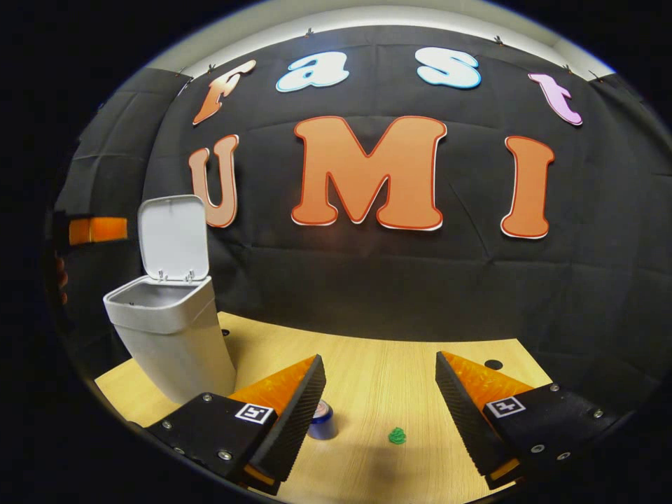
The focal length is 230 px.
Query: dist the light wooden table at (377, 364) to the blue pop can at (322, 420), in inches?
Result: 10.9
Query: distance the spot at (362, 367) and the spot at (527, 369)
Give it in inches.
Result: 17.2
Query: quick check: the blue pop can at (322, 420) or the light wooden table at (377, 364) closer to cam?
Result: blue pop can
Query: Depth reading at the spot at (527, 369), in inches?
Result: 13.0
